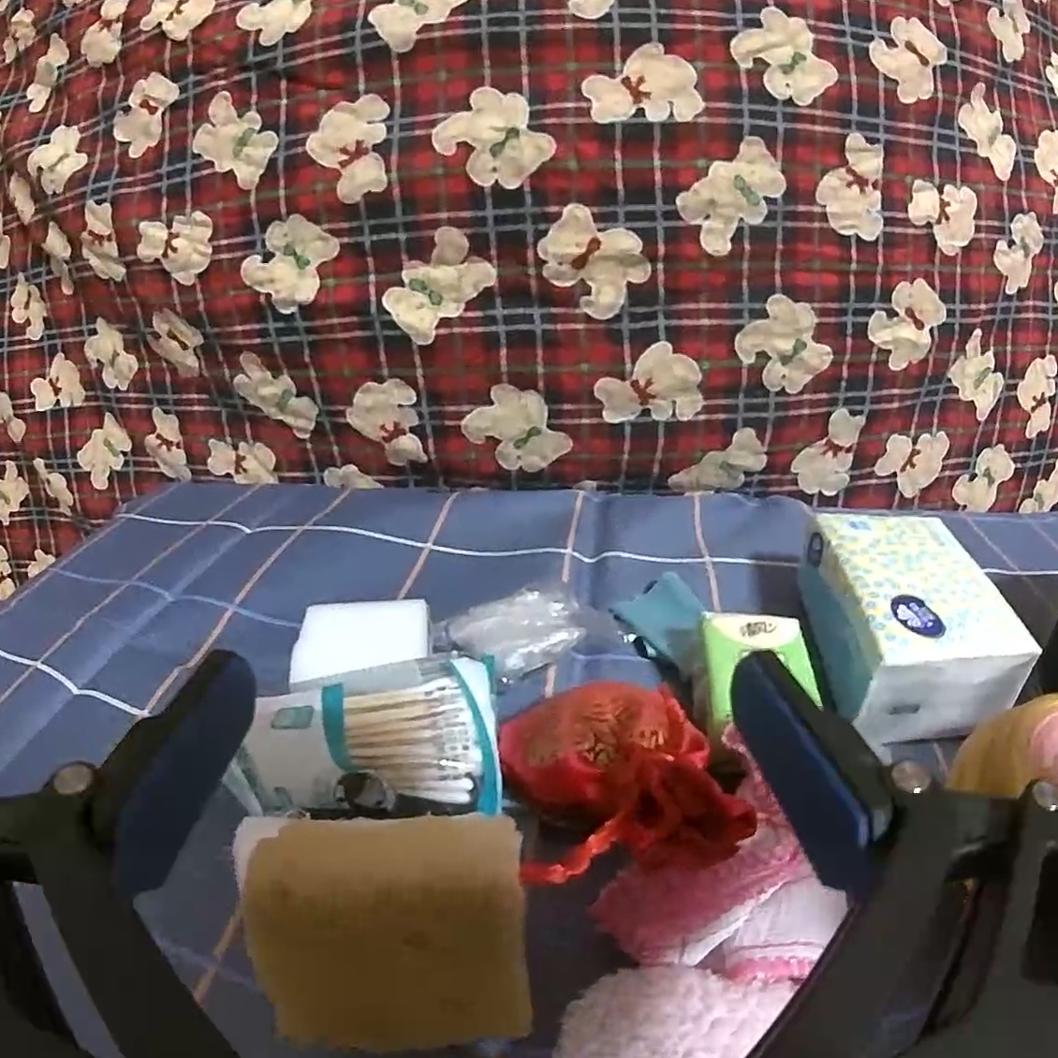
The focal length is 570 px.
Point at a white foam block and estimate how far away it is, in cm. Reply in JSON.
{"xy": [363, 635], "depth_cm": 23.5}
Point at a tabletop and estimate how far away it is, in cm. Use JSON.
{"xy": [153, 574], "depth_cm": 32.9}
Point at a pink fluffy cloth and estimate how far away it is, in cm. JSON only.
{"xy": [705, 911], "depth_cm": 10.6}
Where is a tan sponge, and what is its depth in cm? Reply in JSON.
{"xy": [387, 930], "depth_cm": 9.3}
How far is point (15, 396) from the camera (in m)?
0.470
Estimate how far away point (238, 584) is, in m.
0.323
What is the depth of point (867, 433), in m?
0.382
